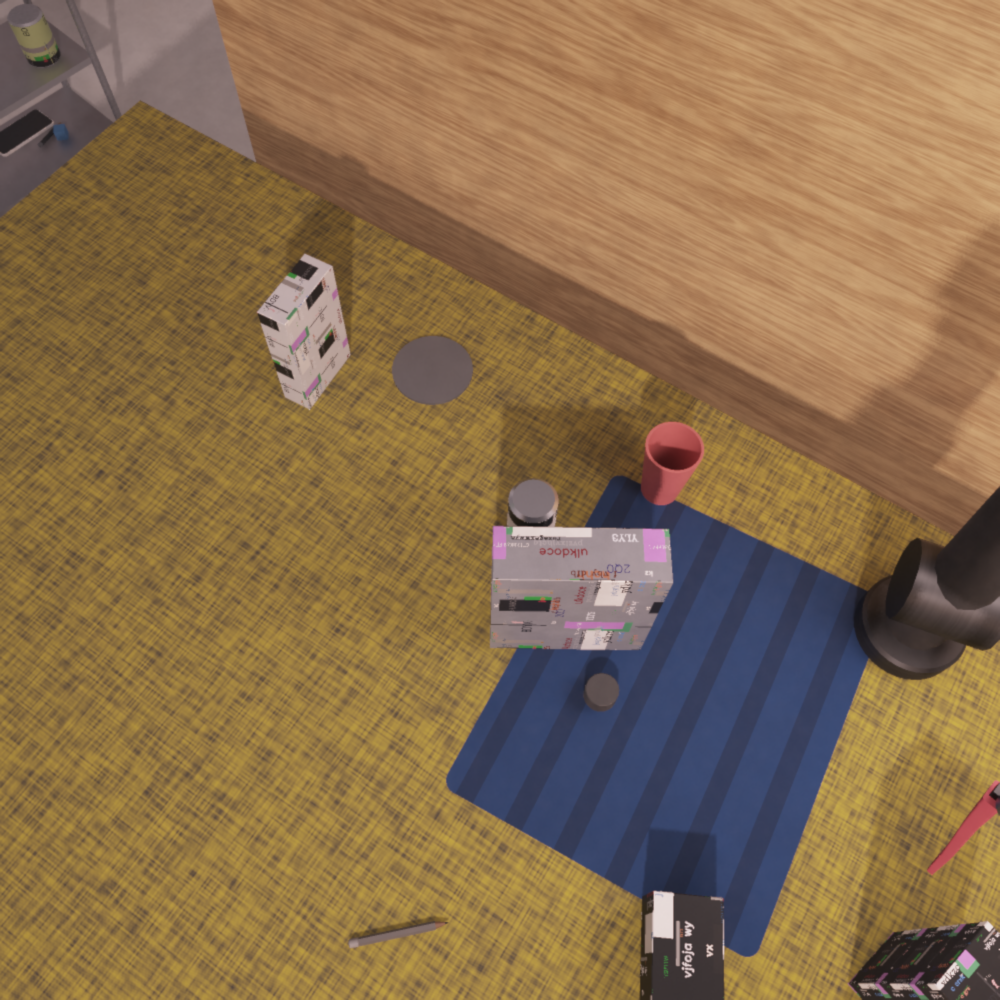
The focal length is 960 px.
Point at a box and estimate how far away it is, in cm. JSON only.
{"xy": [577, 586], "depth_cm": 90.6}
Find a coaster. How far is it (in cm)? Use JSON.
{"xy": [432, 370], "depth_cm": 123.9}
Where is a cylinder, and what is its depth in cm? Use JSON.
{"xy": [601, 692], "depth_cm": 103.1}
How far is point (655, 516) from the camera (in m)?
1.155
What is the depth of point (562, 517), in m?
1.153
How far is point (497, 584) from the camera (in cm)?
90.3
